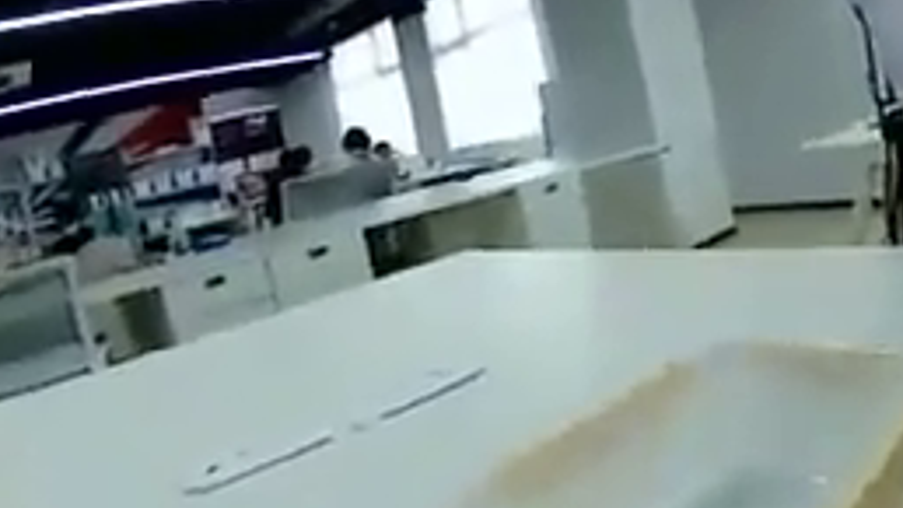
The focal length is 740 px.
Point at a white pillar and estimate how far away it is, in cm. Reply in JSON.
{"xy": [631, 89], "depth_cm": 440.5}
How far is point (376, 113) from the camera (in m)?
6.086
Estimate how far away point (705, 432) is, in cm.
37.3
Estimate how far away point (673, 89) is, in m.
4.468
